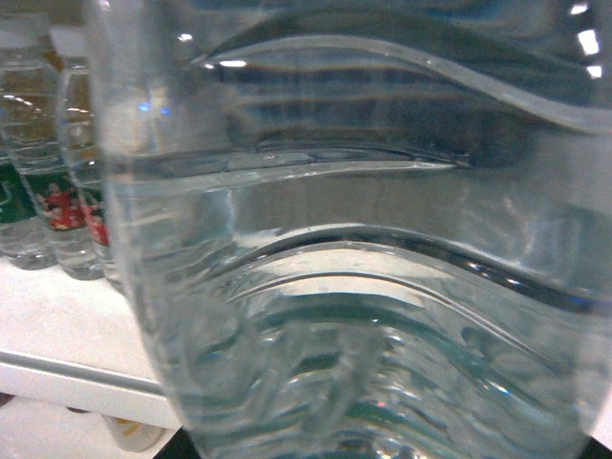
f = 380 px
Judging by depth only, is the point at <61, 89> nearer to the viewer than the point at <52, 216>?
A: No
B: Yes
B

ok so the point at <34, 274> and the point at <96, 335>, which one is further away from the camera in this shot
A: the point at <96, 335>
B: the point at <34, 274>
B

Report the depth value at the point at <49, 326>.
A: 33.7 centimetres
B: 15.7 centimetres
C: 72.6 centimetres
A

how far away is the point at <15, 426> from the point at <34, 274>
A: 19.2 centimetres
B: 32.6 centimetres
B

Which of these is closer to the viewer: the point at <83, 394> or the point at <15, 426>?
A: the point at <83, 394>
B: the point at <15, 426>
A

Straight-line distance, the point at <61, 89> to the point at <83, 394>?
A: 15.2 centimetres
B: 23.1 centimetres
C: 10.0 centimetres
B

